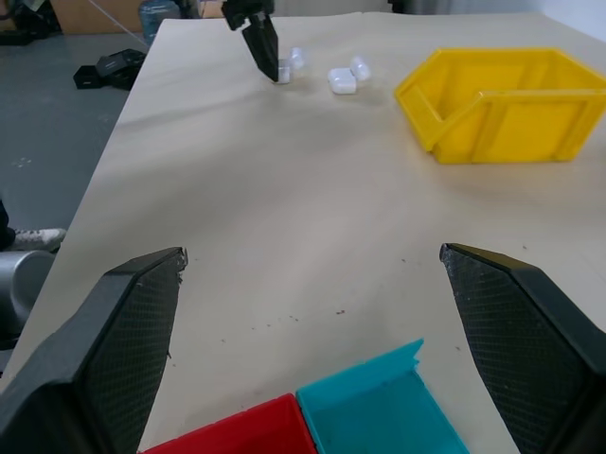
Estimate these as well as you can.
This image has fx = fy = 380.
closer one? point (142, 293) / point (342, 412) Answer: point (142, 293)
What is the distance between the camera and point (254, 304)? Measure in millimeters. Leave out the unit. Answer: 244
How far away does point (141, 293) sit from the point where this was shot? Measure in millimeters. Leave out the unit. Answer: 73
